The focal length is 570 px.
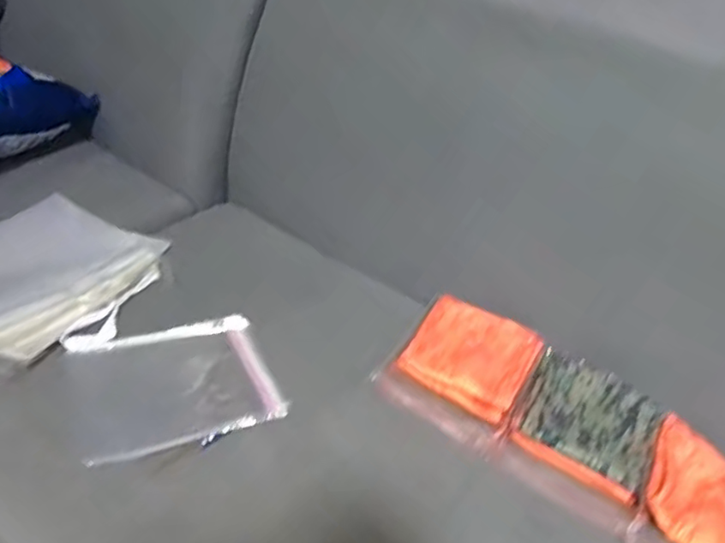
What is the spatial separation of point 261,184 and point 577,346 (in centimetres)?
48.6

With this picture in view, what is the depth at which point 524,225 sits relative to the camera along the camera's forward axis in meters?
0.73

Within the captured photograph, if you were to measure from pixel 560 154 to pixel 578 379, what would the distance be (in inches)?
11.41

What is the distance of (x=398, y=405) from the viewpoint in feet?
1.88

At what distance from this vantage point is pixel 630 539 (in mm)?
493

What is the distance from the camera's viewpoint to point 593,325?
0.73m

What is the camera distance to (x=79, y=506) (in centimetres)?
43.4

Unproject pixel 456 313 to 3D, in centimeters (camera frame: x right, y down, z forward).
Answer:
(10.9, 4.9, 66.6)

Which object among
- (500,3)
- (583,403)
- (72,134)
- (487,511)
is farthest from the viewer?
(72,134)

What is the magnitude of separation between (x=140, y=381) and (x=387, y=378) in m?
0.24

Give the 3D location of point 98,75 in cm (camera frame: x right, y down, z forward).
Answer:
(-52.8, -39.1, 114.0)

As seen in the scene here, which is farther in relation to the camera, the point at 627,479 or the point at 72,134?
the point at 72,134

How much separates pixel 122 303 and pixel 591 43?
0.63 meters

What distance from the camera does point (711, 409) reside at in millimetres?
658

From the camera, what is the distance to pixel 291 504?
46.2 cm

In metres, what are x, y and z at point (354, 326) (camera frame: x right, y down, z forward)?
(-0.010, 0.065, 0.669)

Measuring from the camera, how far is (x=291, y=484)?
18.72 inches

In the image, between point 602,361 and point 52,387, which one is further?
point 602,361

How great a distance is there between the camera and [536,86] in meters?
0.70

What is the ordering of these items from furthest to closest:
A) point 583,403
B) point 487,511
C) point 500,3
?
1. point 500,3
2. point 583,403
3. point 487,511

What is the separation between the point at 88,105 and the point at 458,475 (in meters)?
0.81

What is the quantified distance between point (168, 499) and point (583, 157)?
0.61 m
